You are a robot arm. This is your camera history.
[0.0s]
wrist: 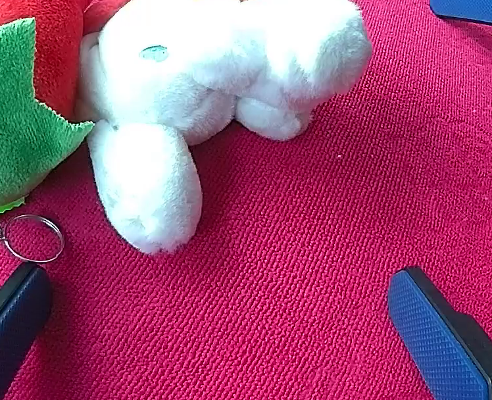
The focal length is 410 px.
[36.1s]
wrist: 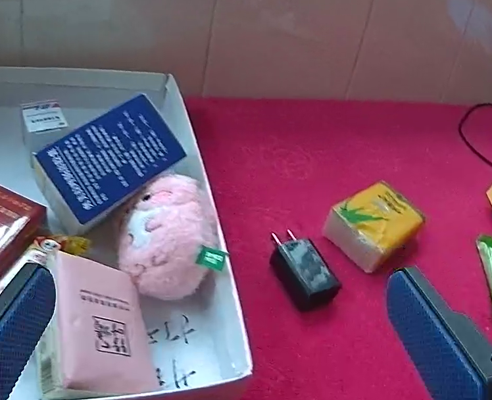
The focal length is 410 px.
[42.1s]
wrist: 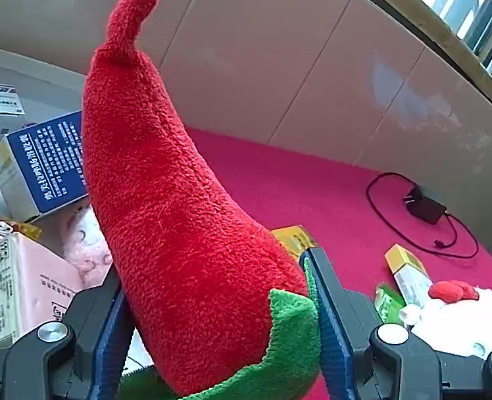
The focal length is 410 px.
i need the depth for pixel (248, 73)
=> Approximately 0.485 metres.
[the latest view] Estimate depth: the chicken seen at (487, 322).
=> 0.168 metres.
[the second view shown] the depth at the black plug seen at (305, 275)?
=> That's 0.246 metres.
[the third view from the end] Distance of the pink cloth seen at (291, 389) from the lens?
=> About 0.099 metres from the camera.
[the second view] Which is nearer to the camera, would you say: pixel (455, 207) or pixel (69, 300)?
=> Pixel (69, 300).
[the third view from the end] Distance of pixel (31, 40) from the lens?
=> 0.078 metres or so.
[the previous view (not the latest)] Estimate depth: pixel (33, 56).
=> 0.349 metres, roughly.
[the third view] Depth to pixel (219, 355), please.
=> It's 0.086 metres away.
